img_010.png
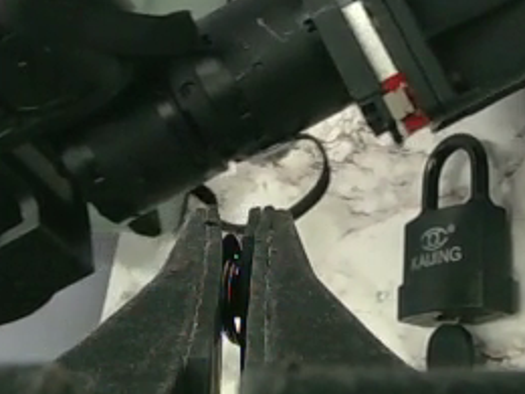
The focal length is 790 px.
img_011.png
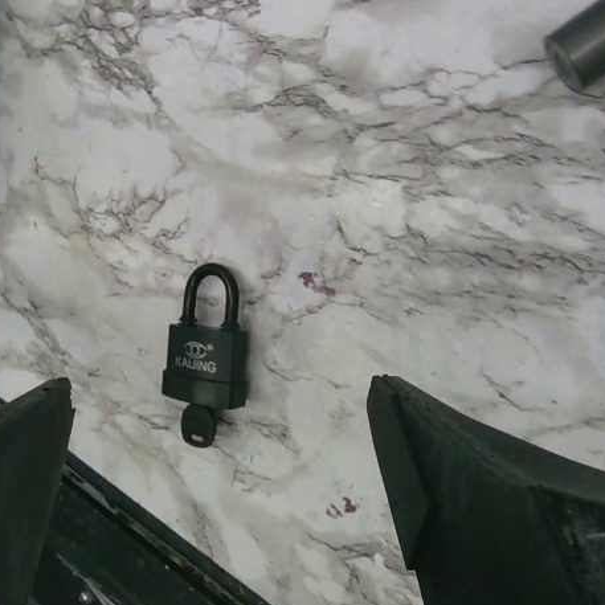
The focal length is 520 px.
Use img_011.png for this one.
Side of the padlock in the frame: left.
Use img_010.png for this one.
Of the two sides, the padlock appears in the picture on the right.
